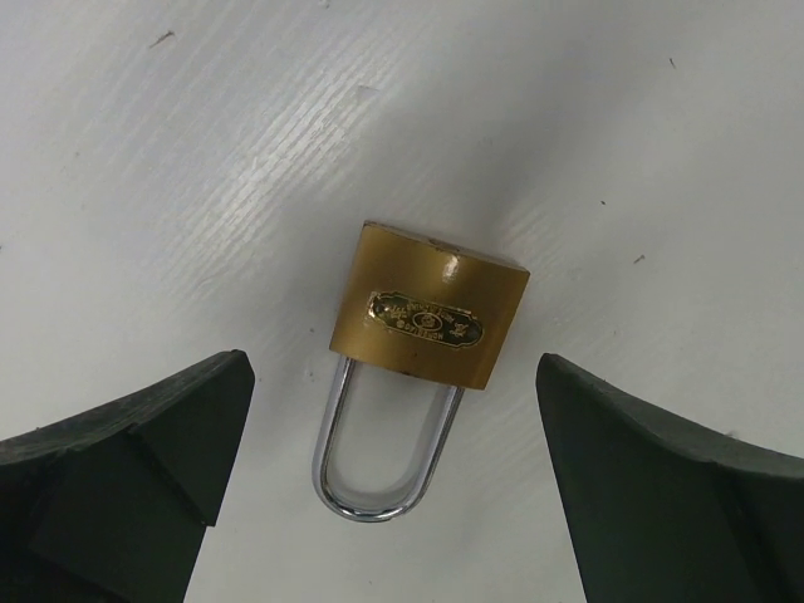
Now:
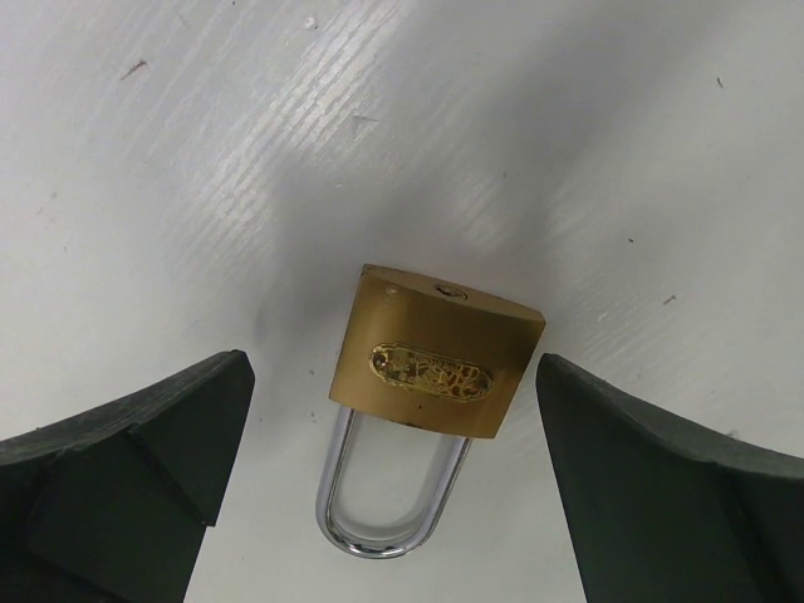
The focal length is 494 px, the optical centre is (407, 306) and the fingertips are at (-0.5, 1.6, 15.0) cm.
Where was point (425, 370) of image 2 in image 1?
[421, 317]
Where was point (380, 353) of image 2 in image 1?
[378, 301]
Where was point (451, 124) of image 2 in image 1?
[446, 94]
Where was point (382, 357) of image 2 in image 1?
[381, 305]
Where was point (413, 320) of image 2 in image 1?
[411, 269]
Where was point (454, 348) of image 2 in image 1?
[447, 296]
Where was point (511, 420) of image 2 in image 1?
[501, 372]
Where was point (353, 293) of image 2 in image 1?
[354, 245]
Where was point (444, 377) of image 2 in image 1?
[438, 324]
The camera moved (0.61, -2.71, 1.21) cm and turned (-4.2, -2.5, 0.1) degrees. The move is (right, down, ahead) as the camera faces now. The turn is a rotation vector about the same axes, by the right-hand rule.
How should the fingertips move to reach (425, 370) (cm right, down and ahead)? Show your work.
In image 1: (421, 317)
Lens distortion: small
With the camera's turn undone = (421, 317) rotated by (4.2, 2.5, -0.1) degrees = (443, 281)
Disparity in y = 281 - 370 = -89 px
Pixels from centre = 281 - 306 = -25 px
Depth = (focal length · move down - pixels from centre · move ahead) / disparity = (494 · (-2.71) - (-25) · 1.21) / (-89) = (-1338.74 - (-30.25)) / (-89) = -1308.49 / (-89) = 14.7 cm
Right of the camera = (x - centre x) · depth / focal length = (425 - 407) · 14.7 / 494 = 0.5 cm
Down from the camera = (y - centre y) · depth / focal length = (370 - 306) · 14.7 / 494 = 1.9 cm
From the fingertips = (right, down, depth) - fingertips = (0.5, 1.9, 14.7) - (-0.5, 1.6, 15.0) = (1.0, 0.3, -0.3) cm
Between the fingers? yes
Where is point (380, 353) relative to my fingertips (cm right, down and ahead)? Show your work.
In image 1: (378, 301)
Lens distortion: small
With the camera's turn undone = (378, 301) rotated by (4.2, 2.5, -0.1) degrees = (399, 265)
Disparity in y = 265 - 353 = -88 px
Pixels from centre = 265 - 306 = -41 px
Depth = (focal length · move down - pixels from centre · move ahead) / disparity = (494 · (-2.71) - (-41) · 1.21) / (-88) = (-1338.74 - (-49.61)) / (-88) = -1289.13 / (-88) = 14.6 cm
Right of the camera = (x - centre x) · depth / focal length = (380 - 407) · 14.6 / 494 = -0.8 cm
Down from the camera = (y - centre y) · depth / focal length = (353 - 306) · 14.6 / 494 = 1.4 cm
From the fingertips = (right, down, depth) - fingertips = (-0.8, 1.4, 14.6) - (-0.5, 1.6, 15.0) = (-0.3, -0.2, -0.4) cm
Between the fingers? yes
